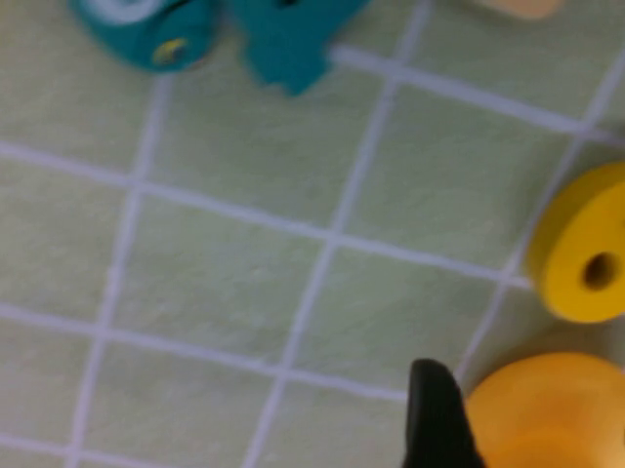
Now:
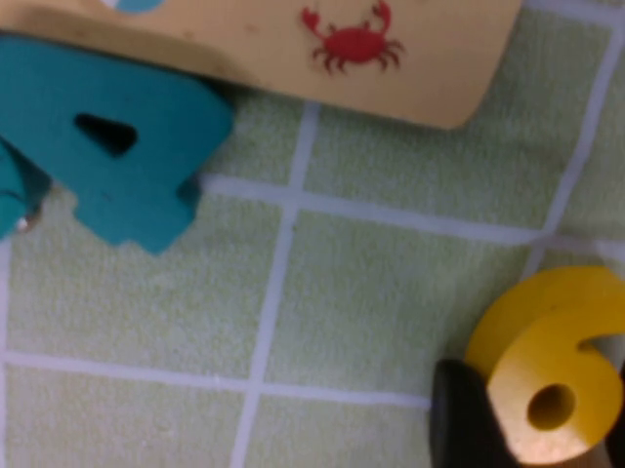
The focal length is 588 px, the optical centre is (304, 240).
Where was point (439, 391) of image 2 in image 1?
on the gripper
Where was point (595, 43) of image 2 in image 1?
out of view
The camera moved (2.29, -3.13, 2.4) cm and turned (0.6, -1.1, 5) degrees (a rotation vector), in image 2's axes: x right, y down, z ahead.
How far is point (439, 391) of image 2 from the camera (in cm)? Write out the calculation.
In image 1: it moves with the camera, so can't triangulate
Estimated depth ≈ 10.1 cm
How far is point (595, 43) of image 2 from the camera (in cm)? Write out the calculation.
In image 1: out of view, so can't triangulate
Estimated depth ≈ 10.8 cm
